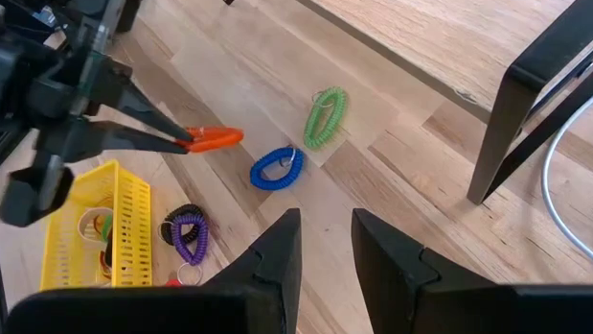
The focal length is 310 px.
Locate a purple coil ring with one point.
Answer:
(186, 232)

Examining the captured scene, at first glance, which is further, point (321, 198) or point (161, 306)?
point (321, 198)

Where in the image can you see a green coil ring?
[324,115]

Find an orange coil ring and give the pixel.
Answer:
(216, 137)

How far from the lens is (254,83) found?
1.226 ft

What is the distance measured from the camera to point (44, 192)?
0.214 metres

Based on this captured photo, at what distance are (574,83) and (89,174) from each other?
47.8cm

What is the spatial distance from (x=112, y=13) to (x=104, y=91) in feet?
0.174

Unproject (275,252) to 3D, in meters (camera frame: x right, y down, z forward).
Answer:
(-0.005, 0.020, 0.072)

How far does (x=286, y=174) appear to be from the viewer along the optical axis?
31.8 cm

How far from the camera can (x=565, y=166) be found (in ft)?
0.727

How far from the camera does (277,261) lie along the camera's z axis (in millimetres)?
68

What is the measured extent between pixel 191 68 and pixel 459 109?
341 mm

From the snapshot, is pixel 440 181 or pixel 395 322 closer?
pixel 395 322

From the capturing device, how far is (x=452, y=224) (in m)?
0.243

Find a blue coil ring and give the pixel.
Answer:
(276, 168)

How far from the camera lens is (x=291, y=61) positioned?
14.14 inches

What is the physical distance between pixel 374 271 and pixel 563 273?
8.21 inches

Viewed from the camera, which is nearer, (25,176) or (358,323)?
(25,176)

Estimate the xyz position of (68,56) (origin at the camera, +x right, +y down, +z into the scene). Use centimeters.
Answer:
(-15.5, -7.5, 21.2)

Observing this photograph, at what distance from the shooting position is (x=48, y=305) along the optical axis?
0.117ft
